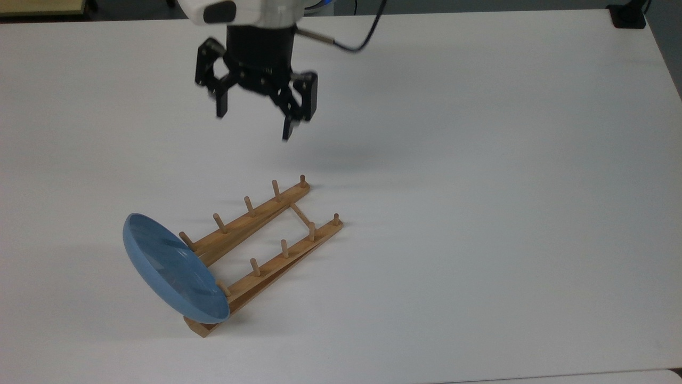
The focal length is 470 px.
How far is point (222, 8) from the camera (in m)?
0.450
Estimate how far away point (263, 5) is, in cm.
46.0
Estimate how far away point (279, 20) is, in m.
0.478
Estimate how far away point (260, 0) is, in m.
0.454
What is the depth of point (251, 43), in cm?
50.0
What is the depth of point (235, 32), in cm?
50.0
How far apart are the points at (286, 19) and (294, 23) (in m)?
0.038
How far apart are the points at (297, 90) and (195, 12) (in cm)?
15.0
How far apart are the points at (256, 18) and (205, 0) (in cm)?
5.1
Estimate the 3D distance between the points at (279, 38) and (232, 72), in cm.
9.2
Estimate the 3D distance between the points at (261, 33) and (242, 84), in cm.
9.6
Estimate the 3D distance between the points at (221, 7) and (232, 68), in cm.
11.7
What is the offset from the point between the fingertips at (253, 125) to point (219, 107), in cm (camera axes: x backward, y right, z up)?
1.8, -4.0, 2.1
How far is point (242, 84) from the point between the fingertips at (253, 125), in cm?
7.1
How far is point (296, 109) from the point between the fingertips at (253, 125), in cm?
7.5
